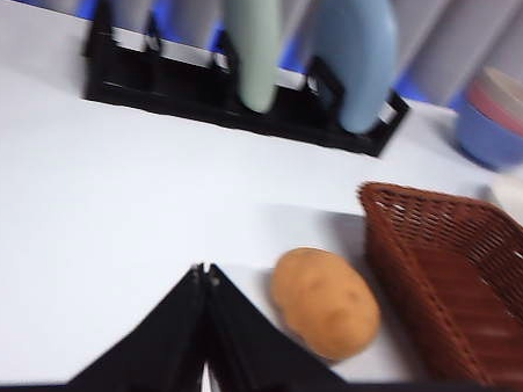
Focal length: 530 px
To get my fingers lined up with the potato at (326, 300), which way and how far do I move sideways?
Right by 0.085 metres
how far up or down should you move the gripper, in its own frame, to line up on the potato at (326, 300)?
Down by 0.138 metres
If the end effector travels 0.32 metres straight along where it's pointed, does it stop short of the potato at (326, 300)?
No
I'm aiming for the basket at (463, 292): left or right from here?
Right
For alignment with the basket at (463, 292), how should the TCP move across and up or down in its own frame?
Right by 0.243 metres, then down by 0.206 metres
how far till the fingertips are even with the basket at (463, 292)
0.313 metres
